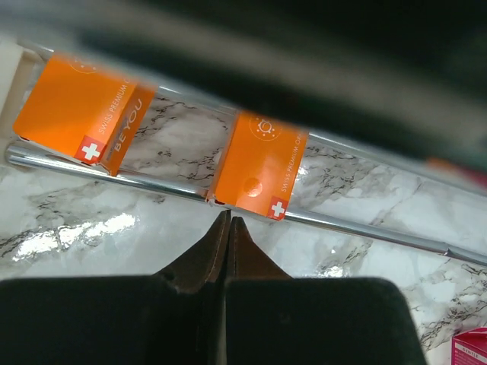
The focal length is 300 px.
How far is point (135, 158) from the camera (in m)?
0.187
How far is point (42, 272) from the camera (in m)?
0.170
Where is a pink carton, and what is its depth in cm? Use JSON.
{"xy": [469, 345], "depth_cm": 23.0}
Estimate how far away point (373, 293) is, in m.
0.032
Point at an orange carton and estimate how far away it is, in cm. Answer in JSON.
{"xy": [84, 110], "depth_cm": 12.2}
